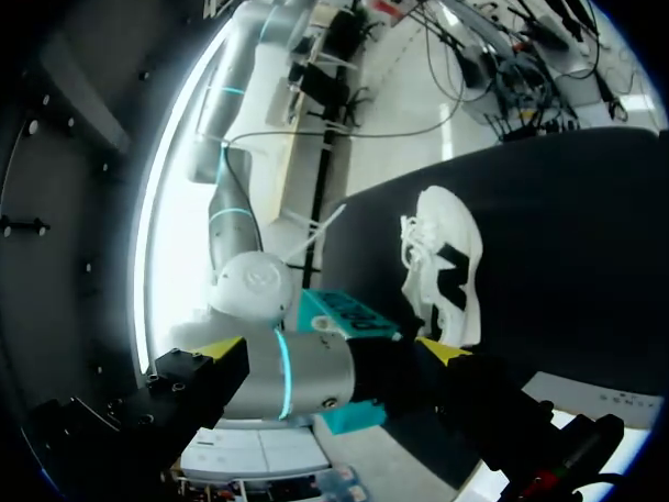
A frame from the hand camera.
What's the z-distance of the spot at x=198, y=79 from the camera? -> Approximately 242 centimeters
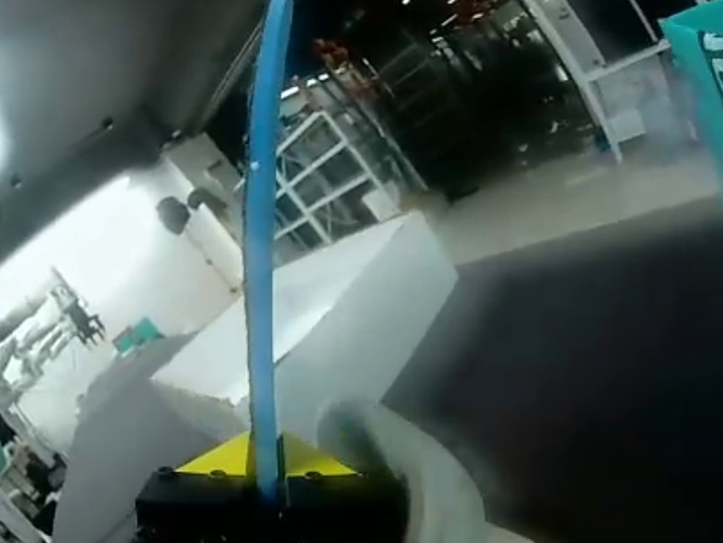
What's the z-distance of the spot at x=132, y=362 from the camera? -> Approximately 179 centimeters
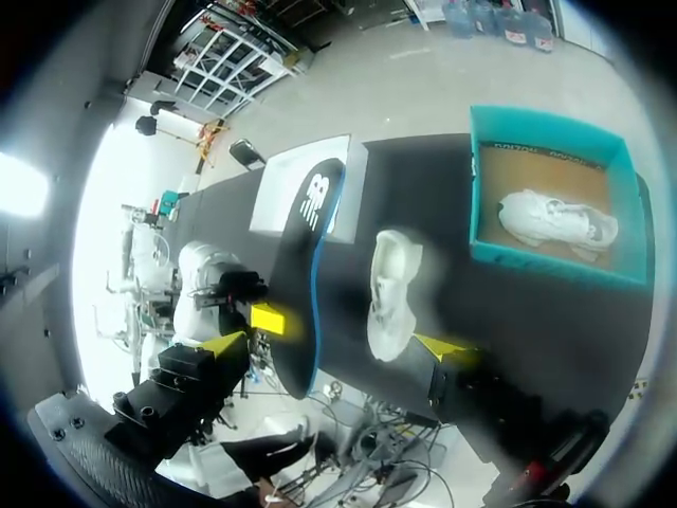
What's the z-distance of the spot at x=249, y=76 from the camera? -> Approximately 297 centimeters
